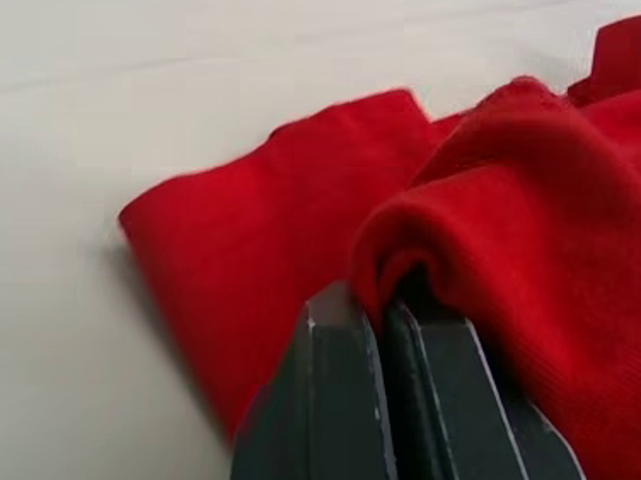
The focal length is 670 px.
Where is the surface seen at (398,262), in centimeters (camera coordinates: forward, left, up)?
(7.7, -0.9, -0.3)

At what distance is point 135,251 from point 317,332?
0.08 m

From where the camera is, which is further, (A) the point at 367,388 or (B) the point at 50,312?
(B) the point at 50,312

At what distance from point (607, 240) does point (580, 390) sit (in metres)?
0.02

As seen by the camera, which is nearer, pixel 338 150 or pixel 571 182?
pixel 571 182

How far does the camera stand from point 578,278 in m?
0.08

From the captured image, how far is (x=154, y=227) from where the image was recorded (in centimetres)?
14.2

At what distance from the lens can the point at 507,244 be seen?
0.08 metres

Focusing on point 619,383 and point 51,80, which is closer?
point 619,383

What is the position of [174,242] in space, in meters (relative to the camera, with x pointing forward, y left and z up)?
(0.140, 0.031, -0.001)

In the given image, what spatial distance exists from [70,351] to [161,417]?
0.02 m

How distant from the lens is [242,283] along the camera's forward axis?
0.14 metres

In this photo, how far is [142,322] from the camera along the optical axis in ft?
0.45

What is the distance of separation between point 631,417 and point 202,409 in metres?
0.08

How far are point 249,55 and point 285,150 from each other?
57mm

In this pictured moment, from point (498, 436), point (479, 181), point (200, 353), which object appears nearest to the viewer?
point (498, 436)

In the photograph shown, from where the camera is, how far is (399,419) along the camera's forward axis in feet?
0.22

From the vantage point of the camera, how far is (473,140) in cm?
9.4

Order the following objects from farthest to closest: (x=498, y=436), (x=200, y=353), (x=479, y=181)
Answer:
(x=200, y=353), (x=479, y=181), (x=498, y=436)

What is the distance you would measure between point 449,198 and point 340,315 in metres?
0.02

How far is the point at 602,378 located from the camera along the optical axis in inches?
2.86

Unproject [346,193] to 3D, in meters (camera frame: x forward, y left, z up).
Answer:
(0.155, -0.006, 0.011)

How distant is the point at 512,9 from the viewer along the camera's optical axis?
278 millimetres
